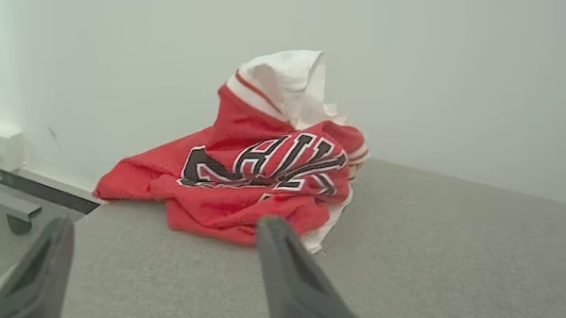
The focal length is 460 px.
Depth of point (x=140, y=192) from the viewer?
0.405 metres.

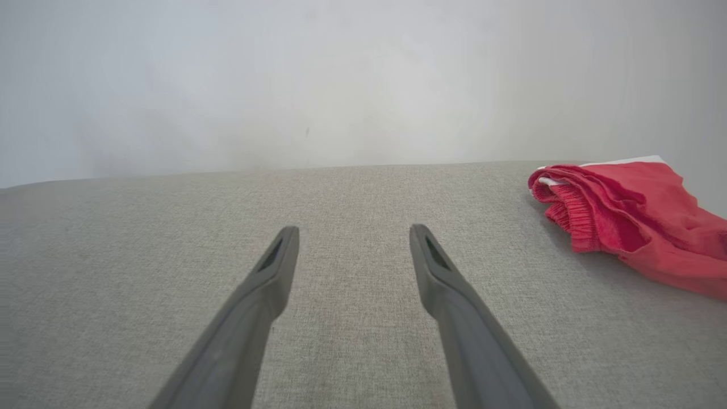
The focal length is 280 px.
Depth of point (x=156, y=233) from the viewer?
0.261 metres.

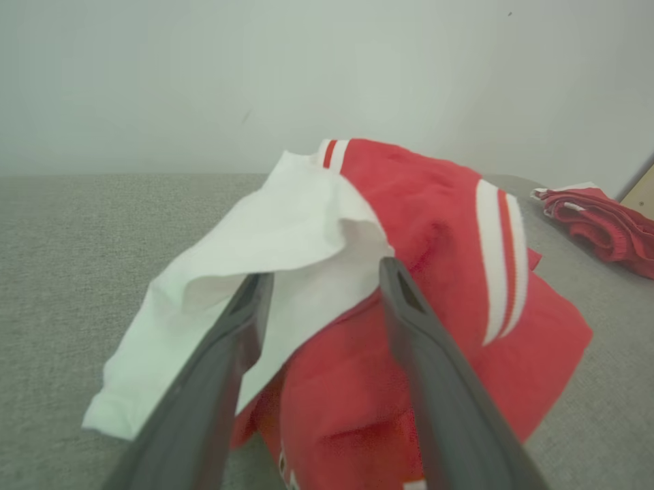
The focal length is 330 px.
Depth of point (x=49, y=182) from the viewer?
0.227 metres.

